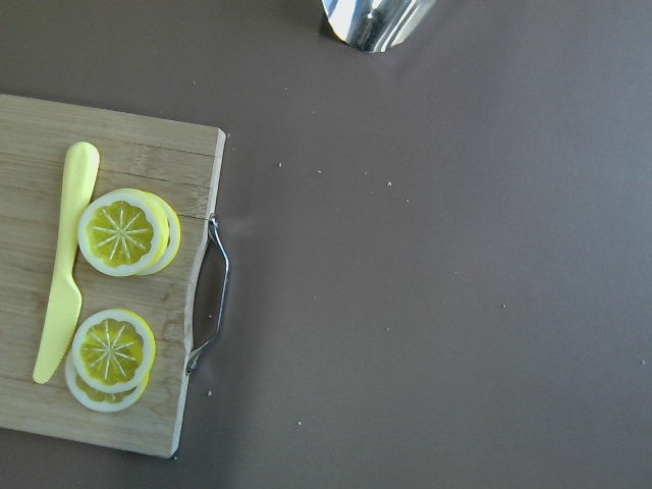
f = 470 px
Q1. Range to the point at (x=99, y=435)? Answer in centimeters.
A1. 34 centimeters

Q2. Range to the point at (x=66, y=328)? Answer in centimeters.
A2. 33 centimeters

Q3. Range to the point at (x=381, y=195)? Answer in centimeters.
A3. 35 centimeters

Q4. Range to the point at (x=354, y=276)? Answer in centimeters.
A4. 35 centimeters

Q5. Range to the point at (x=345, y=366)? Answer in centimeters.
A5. 35 centimeters

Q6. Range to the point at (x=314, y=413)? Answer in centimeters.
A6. 35 centimeters

